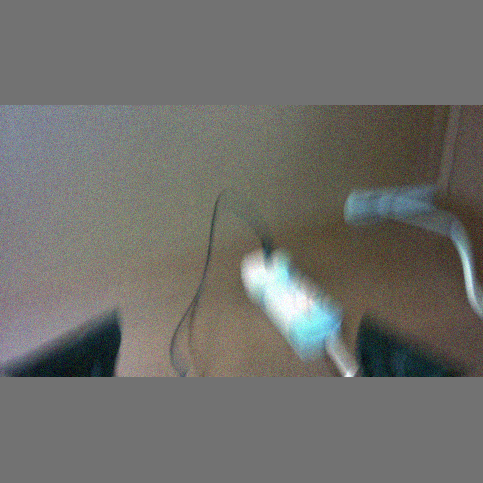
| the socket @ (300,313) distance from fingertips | 0.243 metres |
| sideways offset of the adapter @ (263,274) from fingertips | Right: 0.035 metres |
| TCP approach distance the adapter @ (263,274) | 0.239 metres |
